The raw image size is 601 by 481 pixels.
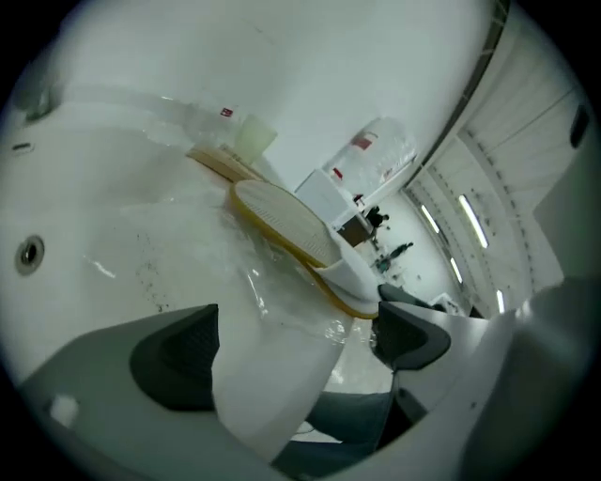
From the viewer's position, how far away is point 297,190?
78.3cm

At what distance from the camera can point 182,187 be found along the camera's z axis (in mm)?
160

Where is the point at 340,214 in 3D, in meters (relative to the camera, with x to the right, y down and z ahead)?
(0.197, -0.119, 0.672)

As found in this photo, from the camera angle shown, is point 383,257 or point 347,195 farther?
point 383,257

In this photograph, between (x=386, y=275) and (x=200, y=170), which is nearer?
(x=200, y=170)

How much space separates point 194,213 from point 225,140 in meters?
0.19

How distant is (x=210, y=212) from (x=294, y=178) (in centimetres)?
59.0

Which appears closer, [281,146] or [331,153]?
[281,146]

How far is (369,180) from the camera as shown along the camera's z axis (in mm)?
644

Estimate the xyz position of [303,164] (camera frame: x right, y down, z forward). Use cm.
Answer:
(1.7, -35.1, 62.6)

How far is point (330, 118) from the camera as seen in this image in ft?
1.45

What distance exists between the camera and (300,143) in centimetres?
48.7

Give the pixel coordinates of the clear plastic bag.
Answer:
(269,293)

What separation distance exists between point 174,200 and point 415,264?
16.514ft

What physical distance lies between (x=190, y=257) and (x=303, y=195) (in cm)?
70.1

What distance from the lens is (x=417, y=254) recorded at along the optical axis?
11.630 feet

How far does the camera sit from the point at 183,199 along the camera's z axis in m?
0.15

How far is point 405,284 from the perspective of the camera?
3.62m
